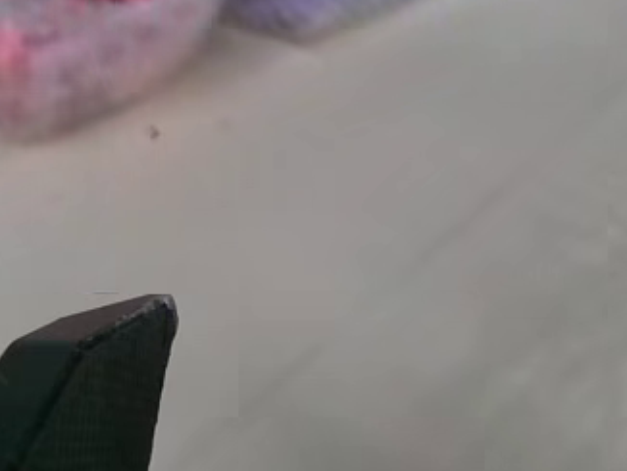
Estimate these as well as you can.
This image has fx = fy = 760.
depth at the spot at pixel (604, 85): 40 cm
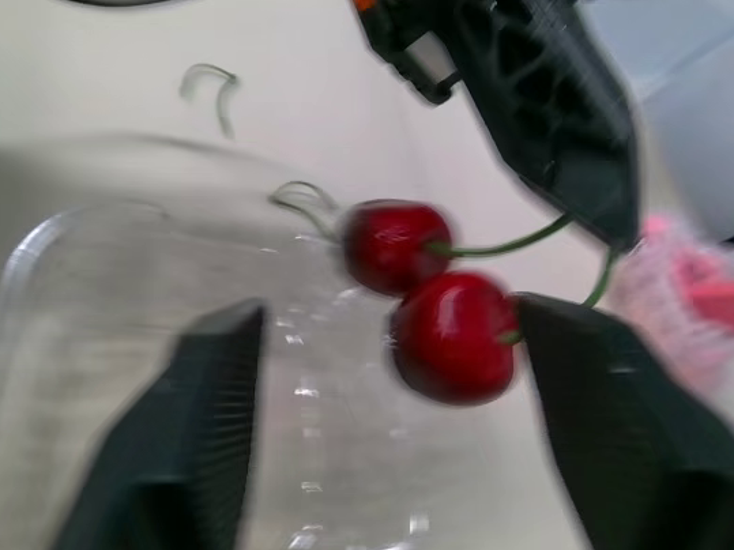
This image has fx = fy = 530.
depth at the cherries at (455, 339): 10 cm
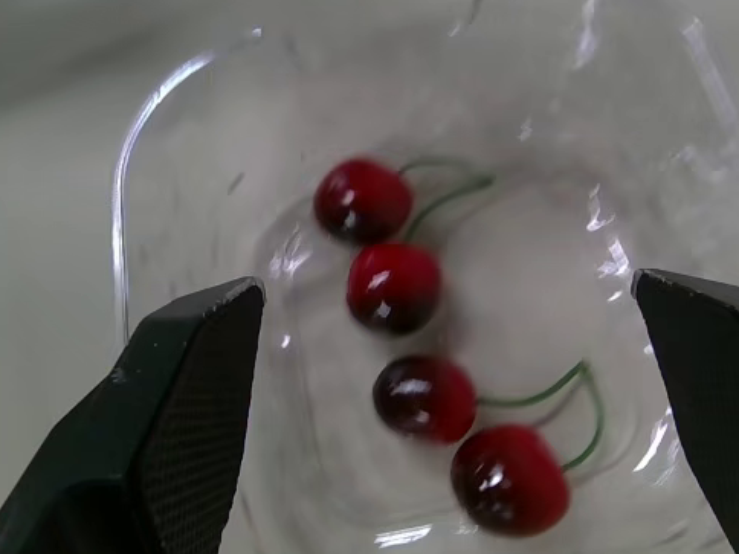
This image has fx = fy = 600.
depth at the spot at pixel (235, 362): 9 cm
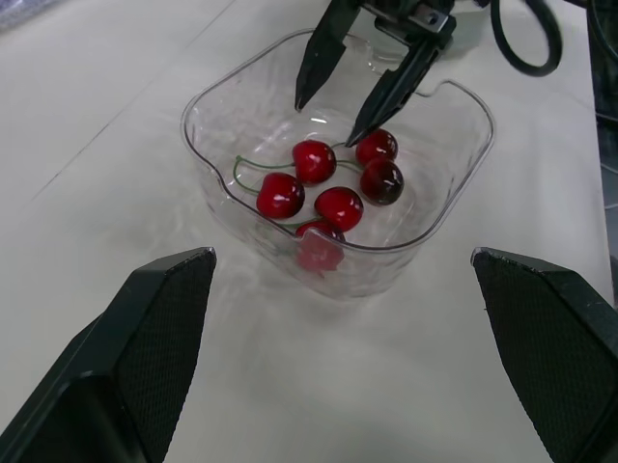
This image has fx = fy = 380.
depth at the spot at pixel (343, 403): 19 cm
